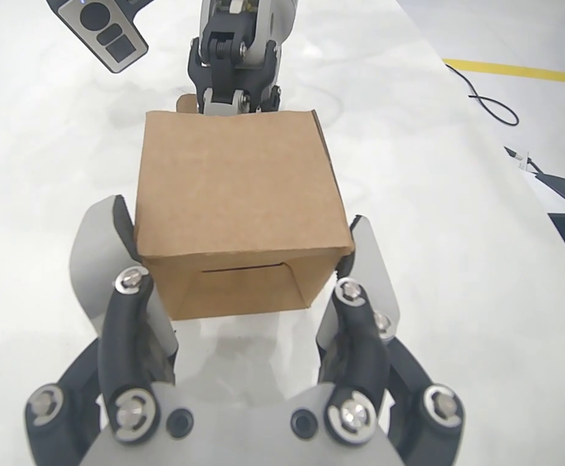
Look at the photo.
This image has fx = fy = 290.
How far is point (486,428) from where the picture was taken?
~6.3 inches.

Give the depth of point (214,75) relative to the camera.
~5.6 inches.

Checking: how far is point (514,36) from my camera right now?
~71.2 inches.

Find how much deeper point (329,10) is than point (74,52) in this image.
~5.1 inches.

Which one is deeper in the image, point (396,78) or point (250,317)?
Point (396,78).

